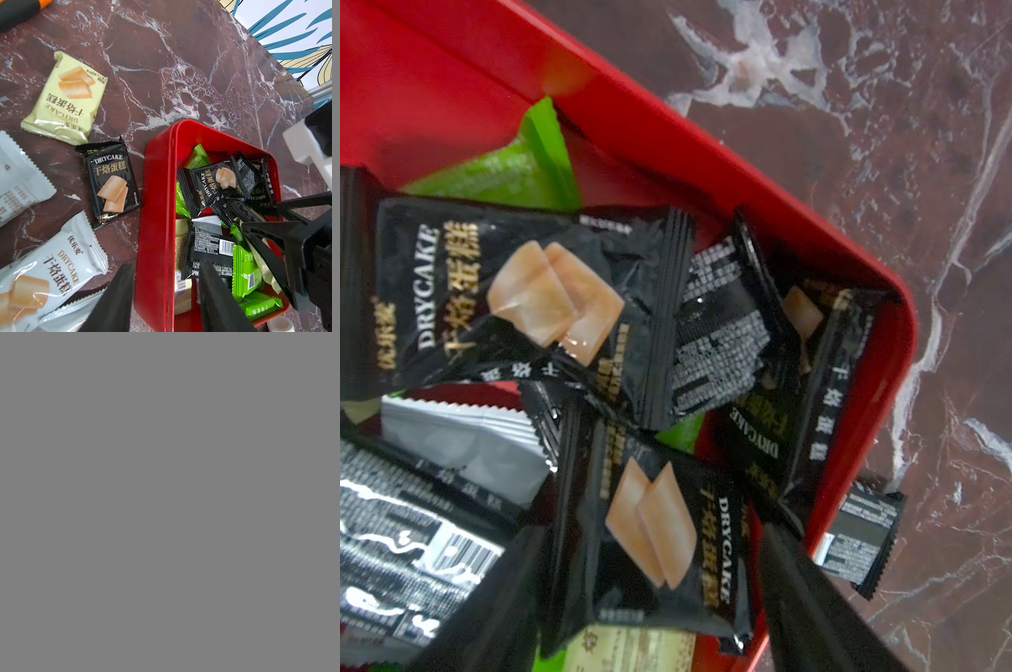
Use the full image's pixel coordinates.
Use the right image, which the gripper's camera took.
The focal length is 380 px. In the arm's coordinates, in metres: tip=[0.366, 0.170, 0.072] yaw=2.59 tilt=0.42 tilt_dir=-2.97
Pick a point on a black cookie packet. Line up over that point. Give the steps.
Black cookie packet: pixel (648, 540)
Spot straight below the gripper: (652, 540)
Error right in the image ≈ -0.001 m
Error up in the image ≈ -0.001 m
Image right, in the arm's axes = (cos(yaw), sin(yaw)) = (cos(2.59), sin(2.59)) = (-0.852, 0.524)
Image up, in the arm's axes = (-sin(yaw), cos(yaw)) = (-0.524, -0.852)
Move = error right × image right + error up × image up = -0.001 × (-0.852, 0.524) + (-0.001) × (-0.524, -0.852) = (0.001, 0.000) m
Target = tip + move = (0.366, 0.170) + (0.001, 0.000) = (0.367, 0.170) m
Length of the move = √(0.001² + 0.000²) = 0.001 m
Lined up already (within 0.02 m)? 0.001 < 0.02, so yes
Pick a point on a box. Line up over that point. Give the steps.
Box: pixel (357, 88)
Spot straight below the gripper: (652, 540)
Error right in the image ≈ -0.069 m
Error up in the image ≈ 0.108 m
Image right, in the arm's axes = (cos(yaw), sin(yaw)) = (cos(2.59), sin(2.59)) = (-0.852, 0.524)
Image up, in the arm's axes = (-sin(yaw), cos(yaw)) = (-0.524, -0.852)
Move = error right × image right + error up × image up = -0.069 × (-0.852, 0.524) + 0.108 × (-0.524, -0.852) = (0.002, -0.128) m
Target = tip + move = (0.366, 0.170) + (0.002, -0.128) = (0.368, 0.042) m
Length of the move = √(0.002² + (-0.128)²) = 0.128 m
Lined up already (within 0.02 m)? 0.128 ≥ 0.02, so no
